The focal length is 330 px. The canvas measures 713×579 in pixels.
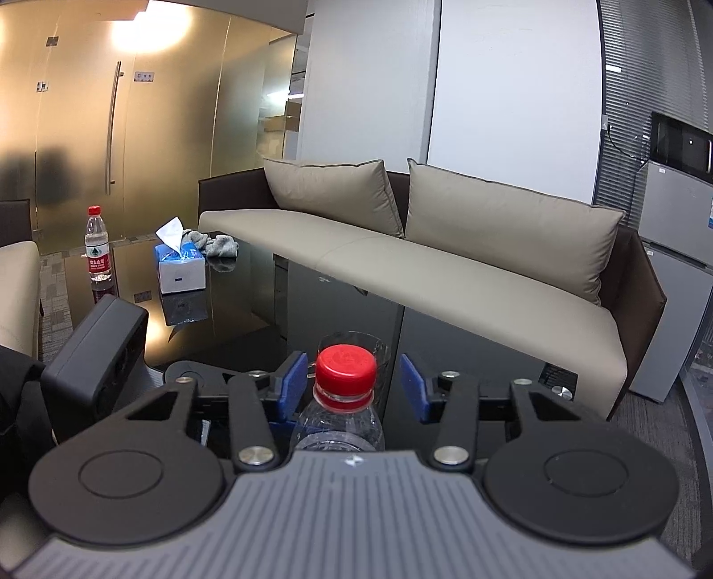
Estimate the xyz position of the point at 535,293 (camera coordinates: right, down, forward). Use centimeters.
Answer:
(61.7, 4.3, 101.2)

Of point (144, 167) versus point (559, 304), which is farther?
point (144, 167)

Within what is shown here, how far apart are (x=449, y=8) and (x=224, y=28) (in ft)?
8.410

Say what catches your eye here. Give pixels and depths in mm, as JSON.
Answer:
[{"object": "grey cloth", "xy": [214, 245], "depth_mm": 898}, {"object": "tissue box", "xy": [181, 263], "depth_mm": 632}, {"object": "glossy black table", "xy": [250, 321], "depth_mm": 595}, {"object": "beige sofa", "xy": [446, 267], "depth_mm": 1123}, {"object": "cap", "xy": [346, 370], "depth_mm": 137}]

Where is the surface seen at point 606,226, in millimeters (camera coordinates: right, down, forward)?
(970, -211, 993)

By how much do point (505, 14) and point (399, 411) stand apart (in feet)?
6.385

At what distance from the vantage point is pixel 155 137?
2.542 m

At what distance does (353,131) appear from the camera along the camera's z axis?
2.012 metres

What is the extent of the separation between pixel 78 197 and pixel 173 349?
112.94 inches

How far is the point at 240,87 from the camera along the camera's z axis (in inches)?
120.93

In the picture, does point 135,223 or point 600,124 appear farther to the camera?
point 135,223

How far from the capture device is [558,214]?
1109 mm

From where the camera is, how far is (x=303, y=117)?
7.402 feet

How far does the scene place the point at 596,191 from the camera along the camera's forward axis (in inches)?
50.59

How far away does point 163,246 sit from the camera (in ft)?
2.296

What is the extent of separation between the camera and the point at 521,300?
932mm

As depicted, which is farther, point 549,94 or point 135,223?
point 135,223

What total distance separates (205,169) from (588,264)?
11.261 ft
